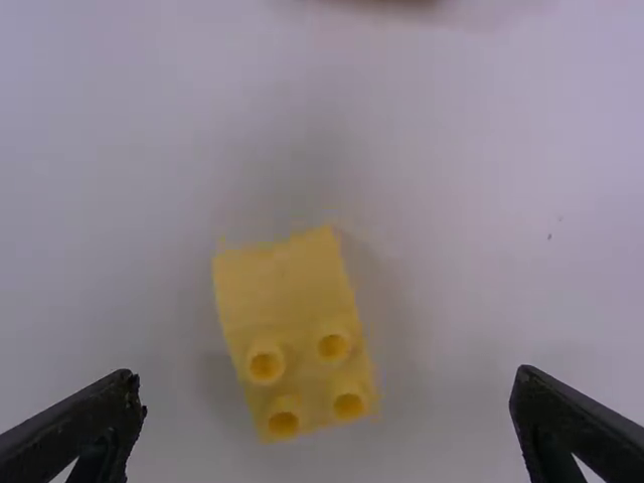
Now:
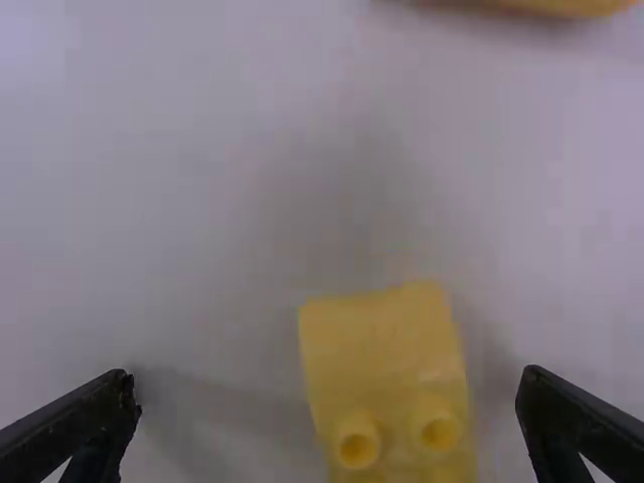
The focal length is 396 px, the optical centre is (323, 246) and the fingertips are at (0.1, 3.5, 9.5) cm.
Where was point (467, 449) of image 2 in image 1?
[363, 360]
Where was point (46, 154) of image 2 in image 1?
out of view
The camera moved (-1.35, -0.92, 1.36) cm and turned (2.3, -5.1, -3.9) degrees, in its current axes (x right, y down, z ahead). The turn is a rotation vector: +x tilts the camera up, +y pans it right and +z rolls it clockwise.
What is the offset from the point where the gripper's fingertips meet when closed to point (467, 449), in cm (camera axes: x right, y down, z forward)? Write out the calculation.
Match in image 1: (363, 360)
Lens distortion: small
Corrected for the turn = (363, 360) rotated by (-2.3, 5.1, 3.9) degrees = (391, 383)
Disparity in x = 391 - 467 = -76 px
Pixels from centre = 391 - 323 = 68 px
Depth = (focal length * move right - pixels from centre * move ahead) / disparity = (396 * (-1.35) - 68 * 1.36) / (-76) = (-534.6 - 92.48) / (-76) = -627.08 / (-76) = 8.3 cm
Right of the camera = (x - centre x) * depth / focal length = (467 - 323) * 8.3 / 396 = 3.0 cm
Down from the camera = (y - centre y) * depth / focal length = (449 - 246) * 8.3 / 396 = 4.3 cm
From the fingertips = (right, down, depth) - fingertips = (3.0, 4.3, 8.3) - (0.1, 3.5, 9.5) = (2.9, 0.8, -1.2) cm
Between the fingers? maybe
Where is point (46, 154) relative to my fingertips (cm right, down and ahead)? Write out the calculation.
Match in image 1: out of view, so can't triangulate
Depth ~ 8.7 cm
Right of the camera = (x - centre x) * depth / focal length = (46 - 323) * 8.7 / 396 = -6.1 cm
Down from the camera = (y - centre y) * depth / focal length = (154 - 246) * 8.7 / 396 = -2.0 cm
From the fingertips = (right, down, depth) - fingertips = (-6.1, -2.0, 8.7) - (0.1, 3.5, 9.5) = (-6.2, -5.5, -0.8) cm
Between the fingers? no
